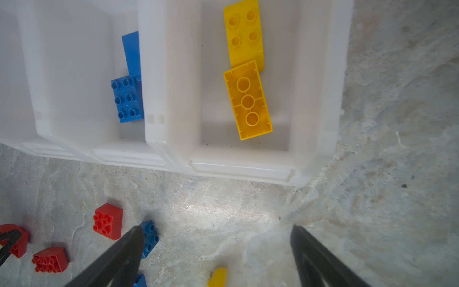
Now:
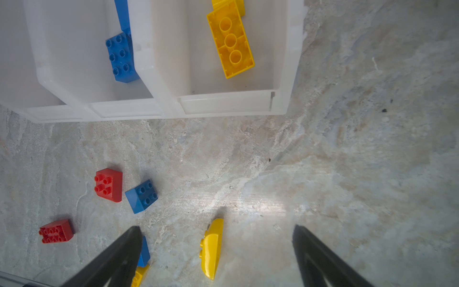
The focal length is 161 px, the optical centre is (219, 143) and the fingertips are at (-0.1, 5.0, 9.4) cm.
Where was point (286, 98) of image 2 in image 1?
[307, 178]
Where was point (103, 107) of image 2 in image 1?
[106, 154]
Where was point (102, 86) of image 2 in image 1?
[105, 128]
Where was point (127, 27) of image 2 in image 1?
[137, 75]
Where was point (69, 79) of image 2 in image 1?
[70, 128]
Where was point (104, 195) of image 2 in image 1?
[102, 233]
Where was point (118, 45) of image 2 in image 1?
[125, 88]
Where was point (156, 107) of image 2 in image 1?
[164, 163]
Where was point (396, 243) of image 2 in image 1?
out of view
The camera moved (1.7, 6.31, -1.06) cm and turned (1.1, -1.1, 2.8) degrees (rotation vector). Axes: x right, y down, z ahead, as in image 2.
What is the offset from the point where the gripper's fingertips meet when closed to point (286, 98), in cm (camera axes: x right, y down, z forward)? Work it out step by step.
In image 1: (307, 178)
Lens distortion: small
Without the rotation = (307, 178) rotated by (-1.1, 1.1, -2.8) degrees = (313, 177)
Shift in y = 177 − 98 = 79 px
Pixels from centre = 177 − 143 = 34 px
Depth = (focal length × move down − pixels from centre × move ahead) / shift = (161 × 6.31 − 34 × (-1.06)) / 79 = (1015.91 − (-36.04)) / 79 = 1051.95 / 79 = 13.3 cm
Right of the camera ≈ 5.7 cm
Down from the camera ≈ -3.5 cm
From the fingertips = (right, down, depth) − fingertips = (5.7, -3.5, 13.3) − (-0.1, 5.0, 9.4) = (5.8, -8.5, 3.9) cm
Between the fingers? no
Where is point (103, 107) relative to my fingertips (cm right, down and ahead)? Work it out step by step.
In image 1: (106, 154)
Lens distortion: small
Without the rotation = (106, 154) rotated by (-1.1, 1.1, -2.8) degrees = (111, 162)
Shift in y = 162 − 107 = 55 px
Pixels from centre = 162 − 143 = 19 px
Depth = (focal length × move down − pixels from centre × move ahead) / shift = (161 × 6.31 − 19 × (-1.06)) / 55 = (1015.91 − (-20.14)) / 55 = 1036.05 / 55 = 18.8 cm
Right of the camera ≈ -13.5 cm
Down from the camera ≈ -3.9 cm
From the fingertips = (right, down, depth) − fingertips = (-13.5, -3.9, 18.8) − (-0.1, 5.0, 9.4) = (-13.4, -8.9, 9.4) cm
Between the fingers? no
